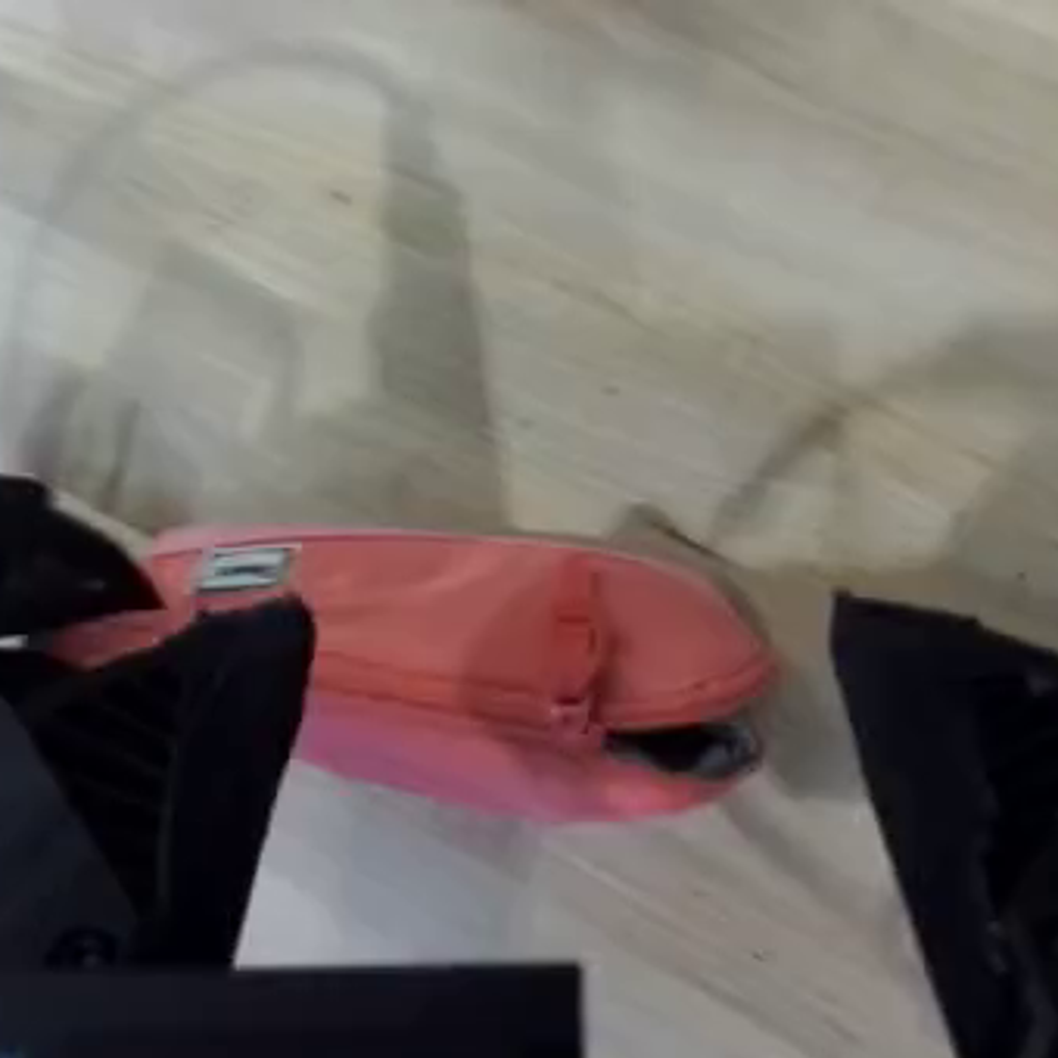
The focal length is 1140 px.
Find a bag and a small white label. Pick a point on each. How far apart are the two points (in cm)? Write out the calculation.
Bag: pixel (539, 670), depth: about 30.5 cm
Small white label: pixel (234, 571), depth: about 36.5 cm
Offset across the image: about 10.2 cm
Depth offset = 36.5 - 30.5 = 6.0 cm
Distance = sqrt(offset across the image^2 + depth offset^2) = sqrt(10.2^2 + 6.0^2) = 11.8 cm
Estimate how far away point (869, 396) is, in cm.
35.6
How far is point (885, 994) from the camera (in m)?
0.366
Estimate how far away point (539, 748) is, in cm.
30.1
